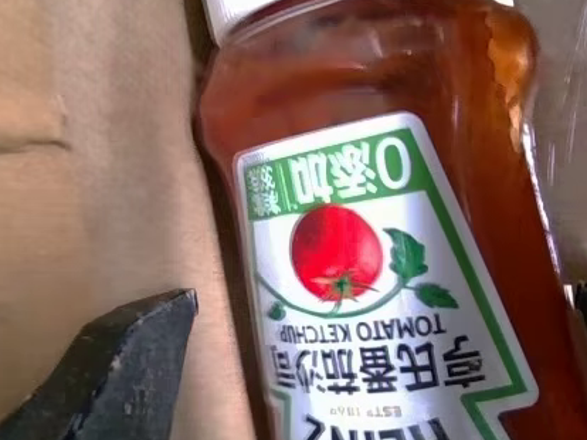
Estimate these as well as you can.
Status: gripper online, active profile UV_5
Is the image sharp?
No, it's somewhat blurry.
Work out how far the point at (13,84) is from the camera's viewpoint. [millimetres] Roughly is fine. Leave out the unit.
88
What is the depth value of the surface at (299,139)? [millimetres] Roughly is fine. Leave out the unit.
95
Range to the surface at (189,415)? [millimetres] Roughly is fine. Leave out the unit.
105
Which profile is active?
The active profile is UV_5.
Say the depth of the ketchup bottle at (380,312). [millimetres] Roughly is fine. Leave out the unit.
92
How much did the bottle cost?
Can't tell from the photo.
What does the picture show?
An upside-down Heinz tomato ketchup bottle lies beside a brown surface, with a dark gripper finger at the lower left.
